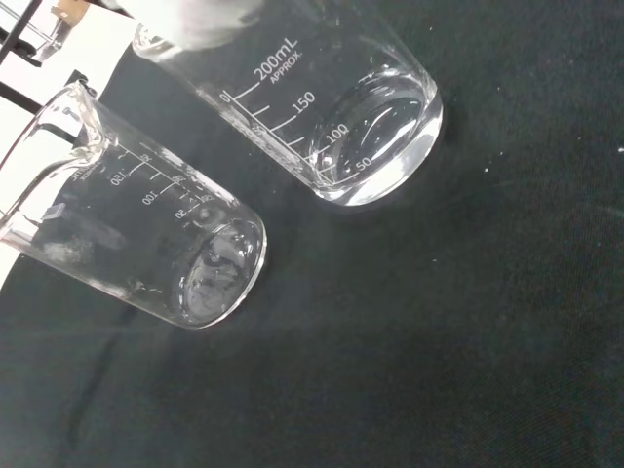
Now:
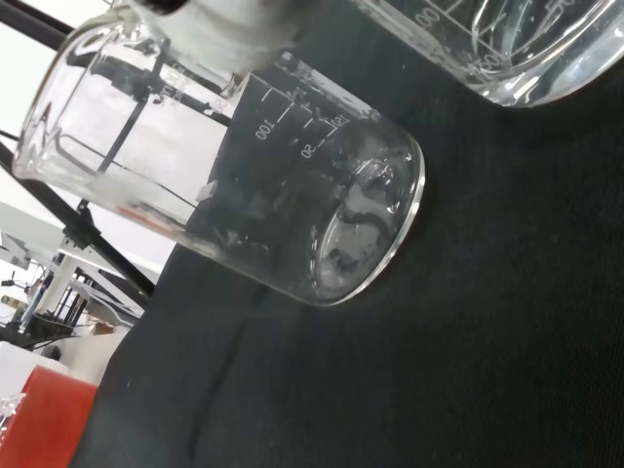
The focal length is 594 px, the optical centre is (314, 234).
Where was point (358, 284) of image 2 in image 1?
[220, 314]
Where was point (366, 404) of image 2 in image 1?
[228, 394]
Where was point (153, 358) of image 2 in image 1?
[7, 365]
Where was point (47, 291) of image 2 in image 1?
out of view
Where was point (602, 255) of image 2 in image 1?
[364, 309]
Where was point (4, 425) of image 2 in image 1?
out of view
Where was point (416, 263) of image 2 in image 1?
[262, 302]
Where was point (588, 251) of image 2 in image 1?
[358, 305]
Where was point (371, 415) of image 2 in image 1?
[233, 401]
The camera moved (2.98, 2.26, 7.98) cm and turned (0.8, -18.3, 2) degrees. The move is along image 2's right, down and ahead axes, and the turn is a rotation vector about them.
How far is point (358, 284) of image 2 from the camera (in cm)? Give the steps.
In image 1: (220, 314)
Lens distortion: small
With the camera's turn undone = (220, 314) rotated by (-0.8, 18.3, -2) degrees = (414, 323)
Disparity in x = 414 − 358 = 56 px
Pixels from centre = 414 − 314 = 100 px
Depth = (focal length × move right − pixels from centre × move ahead) / disparity = (594 × 2.98 − 100 × 7.98) / 56 = (1770.12 − 798) / 56 = 972.12 / 56 = 17.4 cm
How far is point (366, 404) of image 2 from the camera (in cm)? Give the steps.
In image 1: (228, 394)
Lens distortion: small
With the camera's turn undone = (228, 394) rotated by (-0.8, 18.3, -2) degrees = (425, 404)
Disparity in x = 425 − 366 = 59 px
Pixels from centre = 425 − 314 = 111 px
Depth = (focal length × move right − pixels from centre × move ahead) / disparity = (594 × 2.98 − 111 × 7.98) / 59 = (1770.12 − 885.78) / 59 = 884.34 / 59 = 15.0 cm
